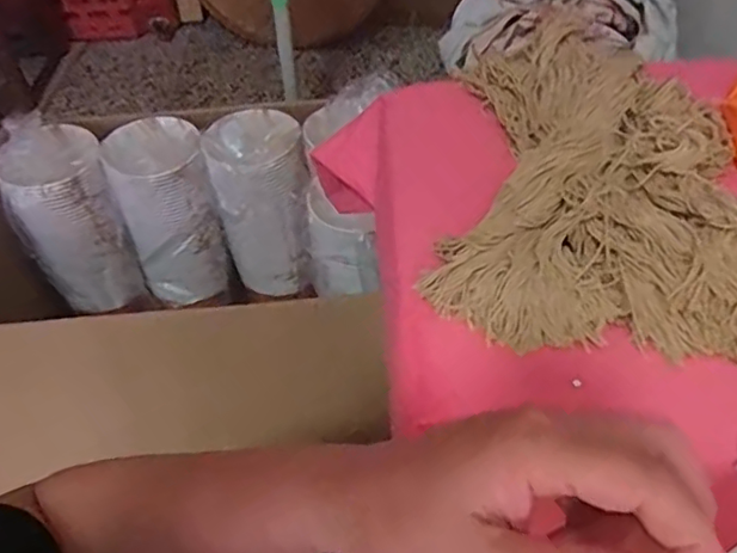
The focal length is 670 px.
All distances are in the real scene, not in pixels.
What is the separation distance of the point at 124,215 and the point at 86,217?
6.2 cm

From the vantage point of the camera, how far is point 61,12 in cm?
243.2

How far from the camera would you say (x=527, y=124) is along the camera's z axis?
0.58m

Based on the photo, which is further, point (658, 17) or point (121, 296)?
point (121, 296)

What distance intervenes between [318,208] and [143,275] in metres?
0.44

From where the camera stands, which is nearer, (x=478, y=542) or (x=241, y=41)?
(x=478, y=542)

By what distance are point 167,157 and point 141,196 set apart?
0.09 metres

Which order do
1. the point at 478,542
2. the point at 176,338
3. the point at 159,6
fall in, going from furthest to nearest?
1. the point at 159,6
2. the point at 176,338
3. the point at 478,542

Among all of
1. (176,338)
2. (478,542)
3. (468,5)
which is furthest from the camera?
(468,5)

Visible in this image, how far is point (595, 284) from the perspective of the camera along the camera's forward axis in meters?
0.44

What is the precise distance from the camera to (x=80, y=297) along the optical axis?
4.223 feet

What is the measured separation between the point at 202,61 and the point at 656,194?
83.64 inches

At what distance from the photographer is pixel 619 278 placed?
44.3cm

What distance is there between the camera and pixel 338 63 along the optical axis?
7.469ft

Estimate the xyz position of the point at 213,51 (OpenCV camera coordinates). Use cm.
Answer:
(-52.2, -75.1, 232.6)

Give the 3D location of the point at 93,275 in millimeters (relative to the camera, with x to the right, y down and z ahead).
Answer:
(-508, -1, 1253)

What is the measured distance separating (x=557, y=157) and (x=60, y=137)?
0.93 metres

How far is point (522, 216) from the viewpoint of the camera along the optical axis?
1.557ft

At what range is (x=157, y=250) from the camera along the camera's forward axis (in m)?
1.24

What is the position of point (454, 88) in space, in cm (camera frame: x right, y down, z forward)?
(8.3, -18.0, 66.3)

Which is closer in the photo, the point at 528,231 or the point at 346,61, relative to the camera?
the point at 528,231

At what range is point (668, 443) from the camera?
0.22 metres

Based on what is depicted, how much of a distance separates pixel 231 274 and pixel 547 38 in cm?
84.4
